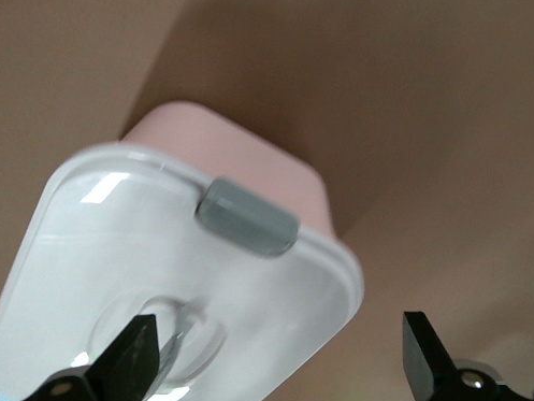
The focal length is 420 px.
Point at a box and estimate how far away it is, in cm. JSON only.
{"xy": [124, 244], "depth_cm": 27.9}
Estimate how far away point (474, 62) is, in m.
0.367
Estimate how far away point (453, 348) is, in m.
0.592
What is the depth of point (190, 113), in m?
0.358
